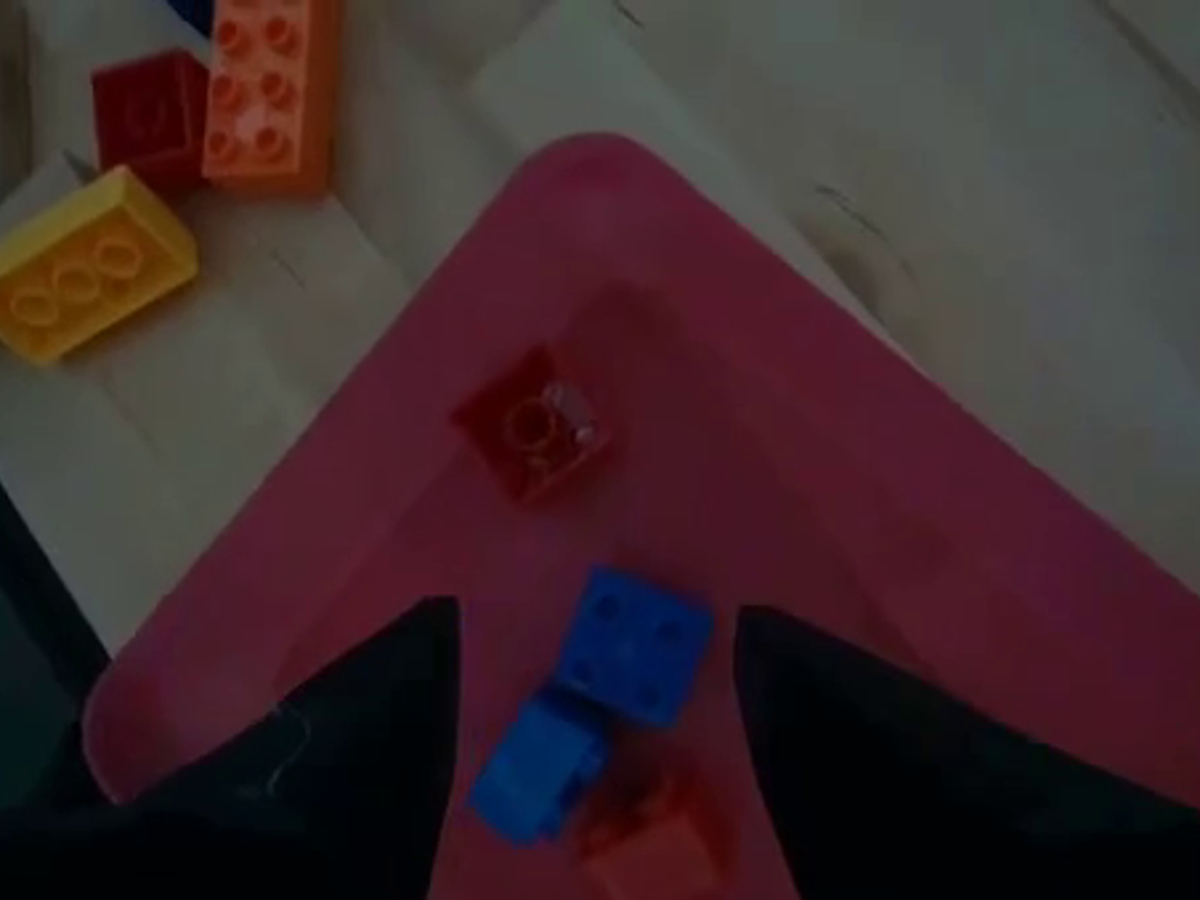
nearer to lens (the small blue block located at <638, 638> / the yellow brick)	small blue block
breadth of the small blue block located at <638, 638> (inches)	1.3
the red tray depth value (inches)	9.0
